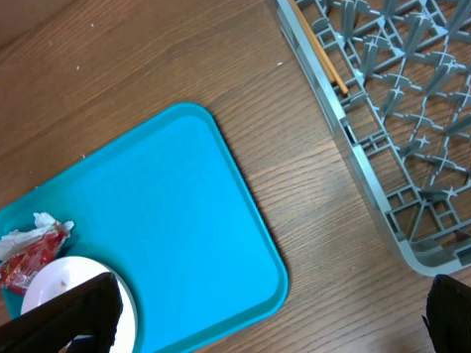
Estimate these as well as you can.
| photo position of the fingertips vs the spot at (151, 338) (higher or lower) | Higher. |
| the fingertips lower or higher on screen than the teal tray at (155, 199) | Lower. |
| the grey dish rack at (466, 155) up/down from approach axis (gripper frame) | 6.2 centimeters down. |
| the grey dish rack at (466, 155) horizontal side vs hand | Right. |
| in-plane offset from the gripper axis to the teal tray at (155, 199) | 16.8 centimeters left, 15.1 centimeters down. |
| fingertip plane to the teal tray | 32.3 centimeters. |
